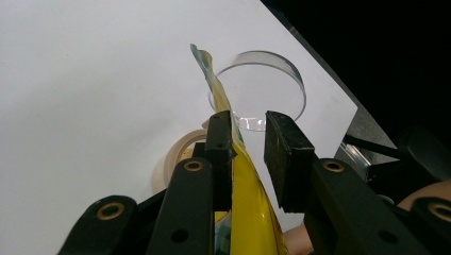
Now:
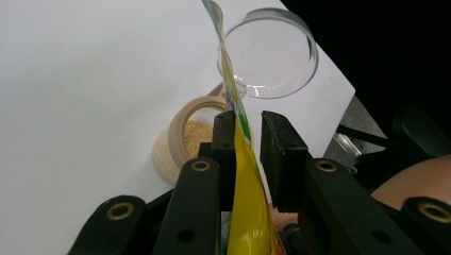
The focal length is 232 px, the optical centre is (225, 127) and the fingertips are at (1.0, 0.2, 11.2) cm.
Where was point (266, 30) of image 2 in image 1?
[256, 72]
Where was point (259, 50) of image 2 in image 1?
[250, 87]
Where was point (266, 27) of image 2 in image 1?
[255, 68]
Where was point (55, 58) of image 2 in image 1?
[60, 90]
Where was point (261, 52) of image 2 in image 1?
[252, 89]
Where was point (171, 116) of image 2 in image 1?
[170, 144]
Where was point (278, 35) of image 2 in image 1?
[267, 75]
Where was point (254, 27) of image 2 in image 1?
[244, 69]
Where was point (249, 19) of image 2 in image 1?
[238, 63]
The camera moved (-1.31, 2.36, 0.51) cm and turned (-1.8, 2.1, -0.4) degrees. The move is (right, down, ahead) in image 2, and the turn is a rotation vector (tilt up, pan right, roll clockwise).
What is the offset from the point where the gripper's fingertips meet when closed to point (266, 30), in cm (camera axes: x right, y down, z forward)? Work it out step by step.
Match in image 1: (256, 72)
Lens distortion: small
Corrected for the turn = (256, 72) rotated by (1.8, -2.1, 0.4) degrees = (248, 65)
Disparity in y = 65 - 30 = 35 px
Pixels from centre = 65 - 127 = -62 px
Depth = (focal length * move down - pixels from centre * move ahead) / disparity = (232 * 2.36 - (-62) * 0.51) / 35 = (547.52 - (-31.62)) / 35 = 579.14 / 35 = 16.5 cm
Right of the camera = (x - centre x) * depth / focal length = (266 - 225) * 16.5 / 232 = 2.9 cm
Down from the camera = (y - centre y) * depth / focal length = (30 - 127) * 16.5 / 232 = -6.9 cm
From the fingertips = (right, down, depth) - fingertips = (2.9, -6.9, 16.5) - (1.0, 0.2, 11.2) = (1.9, -7.1, 5.3) cm
Would closing now pinch that exact spot? no
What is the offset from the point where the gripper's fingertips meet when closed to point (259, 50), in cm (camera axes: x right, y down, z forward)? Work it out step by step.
Match in image 1: (250, 87)
Lens distortion: small
Corrected for the turn = (250, 87) rotated by (1.8, -2.1, 0.4) degrees = (242, 80)
Disparity in y = 80 - 50 = 30 px
Pixels from centre = 80 - 127 = -47 px
Depth = (focal length * move down - pixels from centre * move ahead) / disparity = (232 * 2.36 - (-47) * 0.51) / 30 = (547.52 - (-23.97)) / 30 = 571.49 / 30 = 19.0 cm
Right of the camera = (x - centre x) * depth / focal length = (259 - 225) * 19.0 / 232 = 2.8 cm
Down from the camera = (y - centre y) * depth / focal length = (50 - 127) * 19.0 / 232 = -6.3 cm
From the fingertips = (right, down, depth) - fingertips = (2.8, -6.3, 19.0) - (1.0, 0.2, 11.2) = (1.8, -6.5, 7.8) cm
Would closing now pinch that exact spot? no
